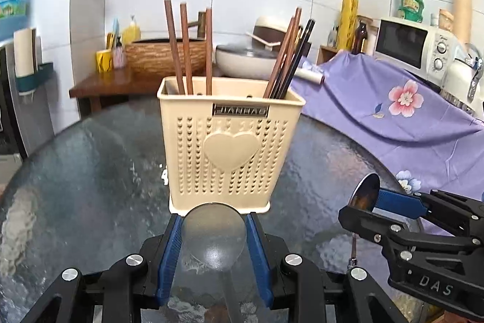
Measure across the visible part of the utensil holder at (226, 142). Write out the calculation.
True size ≈ 13.0 cm
Opposite edges: (165, 145), (288, 147)
Apparent size = √((288 - 165)² + (147 - 145)²) = 123 px
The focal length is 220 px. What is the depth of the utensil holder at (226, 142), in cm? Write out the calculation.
Distance from the camera = focal length · true size / apparent size = 220 · 13.0 / 123 = 23.3 cm
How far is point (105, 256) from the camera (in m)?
0.214
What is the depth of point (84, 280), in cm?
6.5
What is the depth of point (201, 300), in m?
0.187
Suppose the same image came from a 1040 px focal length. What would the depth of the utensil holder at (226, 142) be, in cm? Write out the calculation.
Distance from the camera = focal length · true size / apparent size = 1040 · 13.0 / 123 = 109.9 cm
